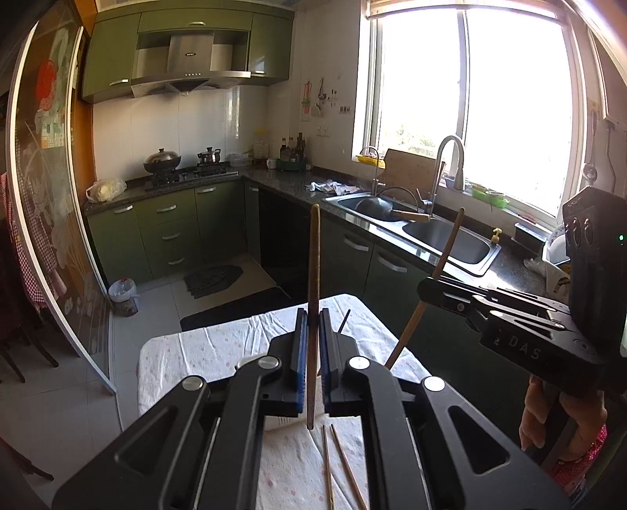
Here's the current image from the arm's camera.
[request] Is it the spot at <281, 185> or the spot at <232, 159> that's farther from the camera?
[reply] the spot at <232, 159>
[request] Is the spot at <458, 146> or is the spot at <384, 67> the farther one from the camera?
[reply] the spot at <384, 67>
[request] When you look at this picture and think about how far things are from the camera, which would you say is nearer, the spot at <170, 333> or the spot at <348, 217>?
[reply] the spot at <348, 217>
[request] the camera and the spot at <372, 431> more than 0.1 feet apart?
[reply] yes
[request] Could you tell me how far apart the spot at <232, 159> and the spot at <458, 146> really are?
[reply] 6.3 feet
